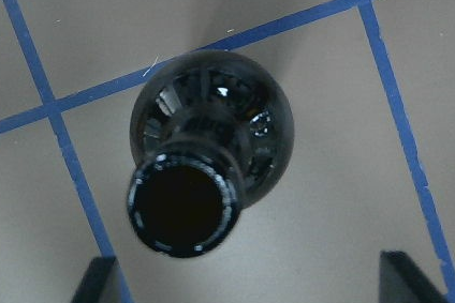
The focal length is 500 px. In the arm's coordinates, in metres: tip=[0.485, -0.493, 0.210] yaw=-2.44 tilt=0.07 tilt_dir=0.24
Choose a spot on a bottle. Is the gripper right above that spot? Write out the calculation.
Bottle: pixel (210, 119)
Spot straight below the gripper: (245, 213)
Error right in the image ≈ -0.013 m
Error up in the image ≈ 0.045 m
Image right, in the arm's axes = (cos(yaw), sin(yaw)) = (cos(-2.44), sin(-2.44)) = (-0.764, -0.645)
Image up, in the arm's axes = (-sin(yaw), cos(yaw)) = (0.645, -0.764)
Move = error right × image right + error up × image up = -0.013 × (-0.764, -0.645) + 0.045 × (0.645, -0.764) = (0.039, -0.026) m
Goal = tip + move = (0.485, -0.493) + (0.039, -0.026) = (0.524, -0.519) m
Distance to move = √(0.039² + (-0.026)²) = 0.047 m
Lined up (within 0.02 m)? 0.047 ≥ 0.02, so no
